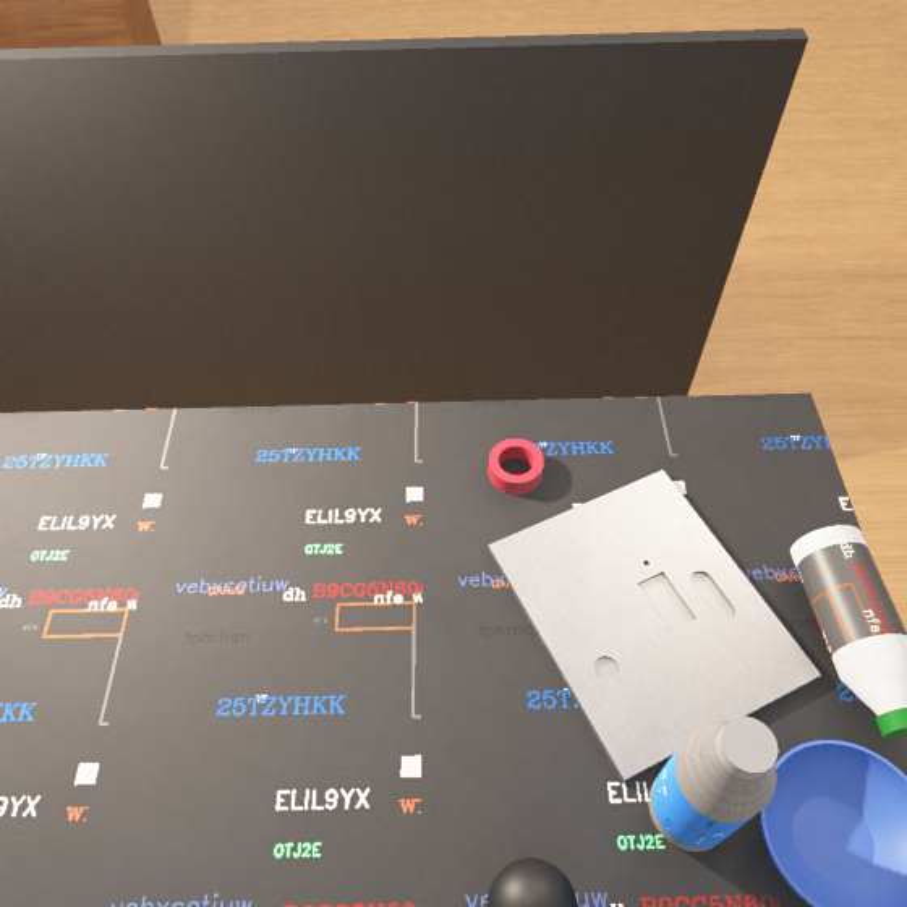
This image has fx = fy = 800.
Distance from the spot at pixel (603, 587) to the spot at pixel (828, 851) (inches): 9 inches
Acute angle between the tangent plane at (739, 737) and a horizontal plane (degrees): 0 degrees
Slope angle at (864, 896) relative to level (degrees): 33 degrees
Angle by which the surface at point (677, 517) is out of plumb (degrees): 90 degrees
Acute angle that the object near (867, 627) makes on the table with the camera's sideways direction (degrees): 84 degrees
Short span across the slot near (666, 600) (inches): 1 inch
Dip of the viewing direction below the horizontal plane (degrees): 54 degrees
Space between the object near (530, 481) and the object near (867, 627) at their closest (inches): 8 inches
